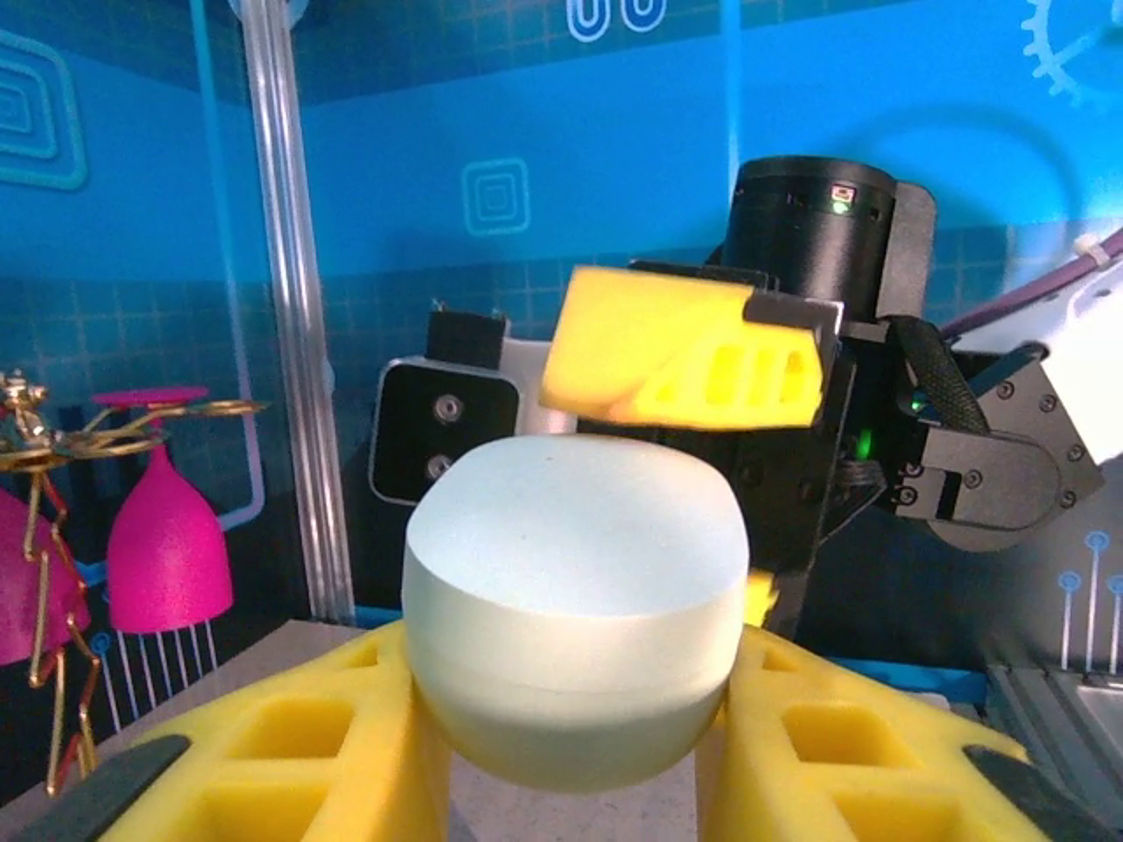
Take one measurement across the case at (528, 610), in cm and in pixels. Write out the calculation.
Physical span ≈ 3.7 cm
Edges: (403, 603), (743, 623)
Span in pixels = √((743 - 403)² + (623 - 603)²) = 341 px
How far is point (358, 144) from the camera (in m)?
0.76
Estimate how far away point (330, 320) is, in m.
0.81
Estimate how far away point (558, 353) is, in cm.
11.3
